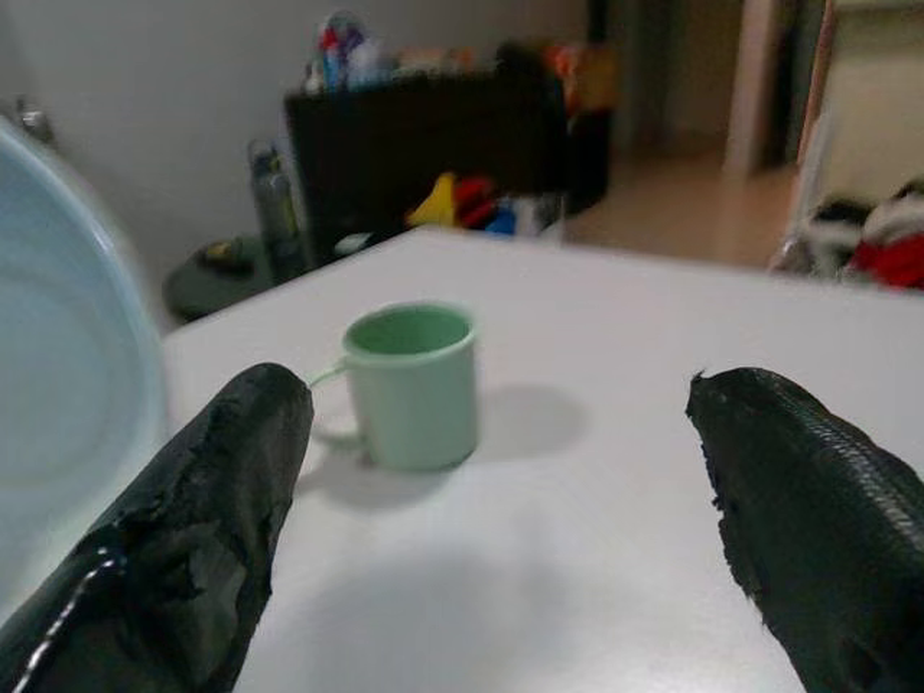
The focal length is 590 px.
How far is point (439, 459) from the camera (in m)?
0.348
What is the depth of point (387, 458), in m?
0.351
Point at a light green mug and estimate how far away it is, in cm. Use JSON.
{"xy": [413, 383], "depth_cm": 32.7}
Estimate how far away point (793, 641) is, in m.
0.074
